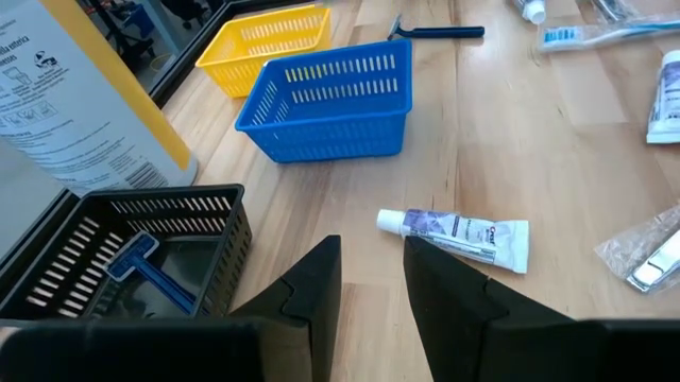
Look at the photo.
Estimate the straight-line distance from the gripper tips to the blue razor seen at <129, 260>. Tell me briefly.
About 259 mm from the blue razor seen at <129, 260>.
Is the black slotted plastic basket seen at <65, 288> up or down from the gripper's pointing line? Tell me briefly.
Go down.
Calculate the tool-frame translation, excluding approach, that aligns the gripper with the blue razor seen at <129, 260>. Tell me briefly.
Shift 188 mm left and 93 mm down.
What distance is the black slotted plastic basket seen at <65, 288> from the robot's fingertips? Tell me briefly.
279 mm away.
